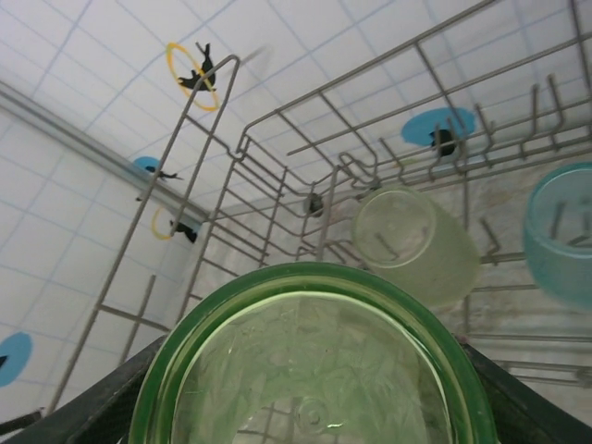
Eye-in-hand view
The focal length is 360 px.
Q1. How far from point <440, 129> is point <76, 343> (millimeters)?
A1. ~687 mm

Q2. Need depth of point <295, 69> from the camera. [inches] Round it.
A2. ~16 in

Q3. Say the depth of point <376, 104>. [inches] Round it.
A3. ~17 in

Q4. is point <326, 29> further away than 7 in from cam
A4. yes

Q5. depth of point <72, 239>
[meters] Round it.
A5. ~0.65 m

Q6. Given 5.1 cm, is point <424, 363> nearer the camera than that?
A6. no

